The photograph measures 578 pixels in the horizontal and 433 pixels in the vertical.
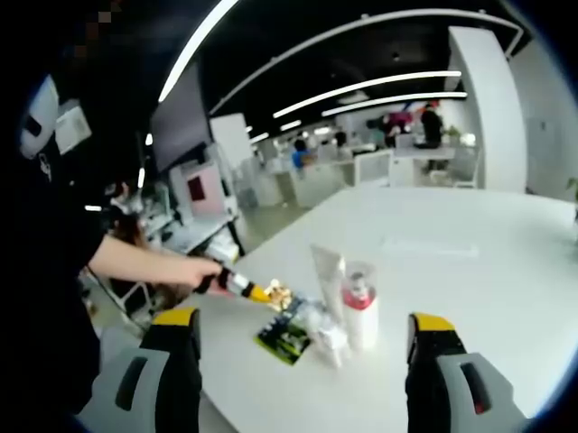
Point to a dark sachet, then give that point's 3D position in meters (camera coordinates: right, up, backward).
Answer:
(287,332), at (-0.026, -0.210, -0.336)

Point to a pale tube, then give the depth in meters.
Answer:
(329, 271), 0.251 meters

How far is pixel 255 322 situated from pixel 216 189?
55.2 centimetres

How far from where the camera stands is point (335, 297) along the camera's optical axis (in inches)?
10.08

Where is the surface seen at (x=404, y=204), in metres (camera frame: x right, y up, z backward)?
(0.452, 0.094, -0.750)

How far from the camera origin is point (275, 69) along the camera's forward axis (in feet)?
8.650

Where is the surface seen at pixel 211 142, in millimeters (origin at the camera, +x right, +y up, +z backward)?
(-283, 265, -524)

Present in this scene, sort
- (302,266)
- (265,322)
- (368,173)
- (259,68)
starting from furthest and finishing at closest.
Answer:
(259,68)
(368,173)
(302,266)
(265,322)

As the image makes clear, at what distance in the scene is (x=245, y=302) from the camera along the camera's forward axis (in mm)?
458

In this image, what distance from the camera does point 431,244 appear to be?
1.479ft

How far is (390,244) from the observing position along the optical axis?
51.9 centimetres

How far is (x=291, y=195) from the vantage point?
3841 millimetres

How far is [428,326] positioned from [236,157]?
4.794 m

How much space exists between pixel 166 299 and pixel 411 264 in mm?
1797

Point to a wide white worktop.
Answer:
(470,271)

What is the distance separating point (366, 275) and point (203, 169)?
0.767 m

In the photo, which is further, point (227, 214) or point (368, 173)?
point (368, 173)

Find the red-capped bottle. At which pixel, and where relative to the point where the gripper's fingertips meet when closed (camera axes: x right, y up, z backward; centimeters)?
[361, 309], offset (6.5, -5.0, -8.9)

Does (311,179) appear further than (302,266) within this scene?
Yes

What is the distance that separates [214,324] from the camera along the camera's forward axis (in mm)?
399

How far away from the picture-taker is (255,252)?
0.711 m
